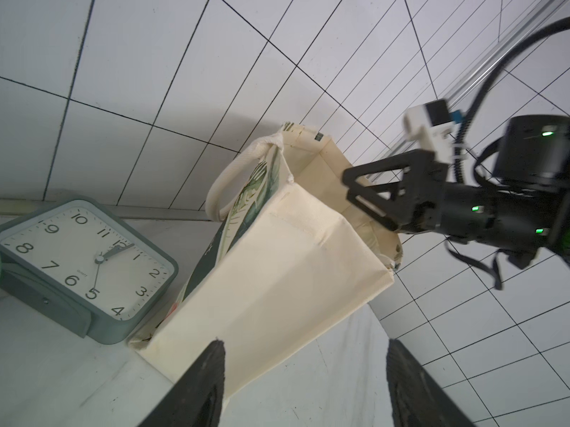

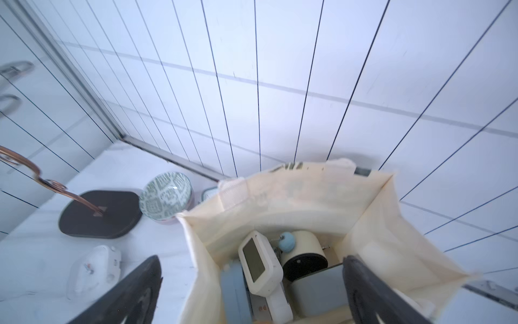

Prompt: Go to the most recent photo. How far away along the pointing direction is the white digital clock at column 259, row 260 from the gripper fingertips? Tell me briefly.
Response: About 125 millimetres.

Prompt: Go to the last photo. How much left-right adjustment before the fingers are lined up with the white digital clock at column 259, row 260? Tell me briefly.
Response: Looks like 9 millimetres right.

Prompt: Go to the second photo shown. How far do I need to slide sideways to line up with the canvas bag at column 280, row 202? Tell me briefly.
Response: Close to 42 millimetres right.

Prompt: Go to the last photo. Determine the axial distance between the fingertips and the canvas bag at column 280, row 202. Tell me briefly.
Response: It's 172 millimetres.

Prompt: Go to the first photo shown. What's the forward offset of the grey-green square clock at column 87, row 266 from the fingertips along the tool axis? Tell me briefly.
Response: Roughly 139 millimetres ahead of the tips.

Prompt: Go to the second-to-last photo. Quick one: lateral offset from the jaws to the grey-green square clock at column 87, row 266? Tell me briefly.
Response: I'd say 223 millimetres left.

